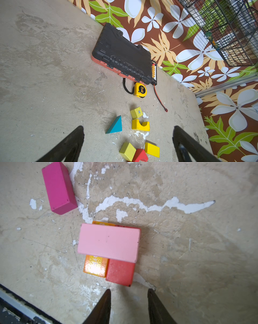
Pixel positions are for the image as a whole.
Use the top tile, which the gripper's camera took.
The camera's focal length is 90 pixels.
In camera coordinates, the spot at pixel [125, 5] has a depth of 0.409 m.
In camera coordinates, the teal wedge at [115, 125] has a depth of 0.256 m.
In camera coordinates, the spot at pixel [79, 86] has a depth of 0.274 m.
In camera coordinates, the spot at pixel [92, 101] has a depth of 0.278 m.
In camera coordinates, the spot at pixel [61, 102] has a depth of 0.233 m.
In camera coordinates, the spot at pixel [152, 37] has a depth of 0.501 m.
